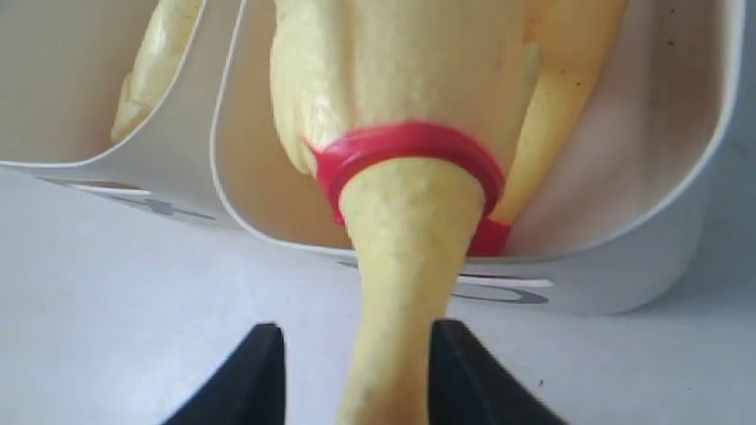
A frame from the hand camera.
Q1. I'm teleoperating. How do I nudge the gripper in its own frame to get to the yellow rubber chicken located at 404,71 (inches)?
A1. 0.6 in to the right / 1.8 in up / 2.6 in forward.

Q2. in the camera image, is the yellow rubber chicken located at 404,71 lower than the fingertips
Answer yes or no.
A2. No.

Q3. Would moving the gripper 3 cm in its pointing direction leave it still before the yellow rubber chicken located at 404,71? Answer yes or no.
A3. Yes.

